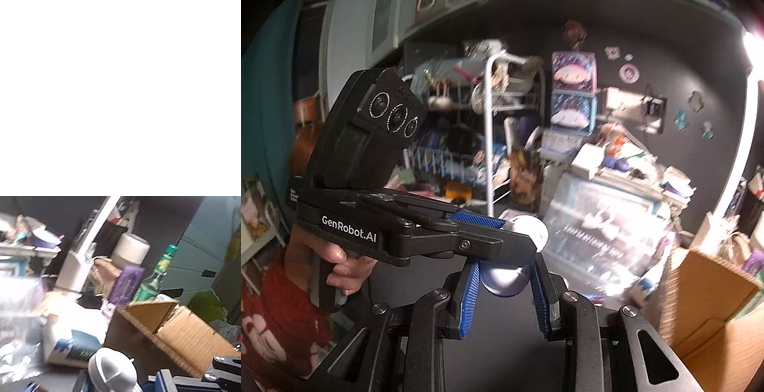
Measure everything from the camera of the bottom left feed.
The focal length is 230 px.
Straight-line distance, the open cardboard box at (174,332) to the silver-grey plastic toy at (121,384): 27.9 centimetres.
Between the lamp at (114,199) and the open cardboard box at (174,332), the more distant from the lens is the lamp.
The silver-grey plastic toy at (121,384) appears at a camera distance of 11.8 centimetres.
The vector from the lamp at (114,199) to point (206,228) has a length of 90.2 centimetres.
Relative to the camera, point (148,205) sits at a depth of 68.5 centimetres.
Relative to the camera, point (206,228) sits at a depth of 119.0 centimetres.
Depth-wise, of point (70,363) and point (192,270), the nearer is point (70,363).
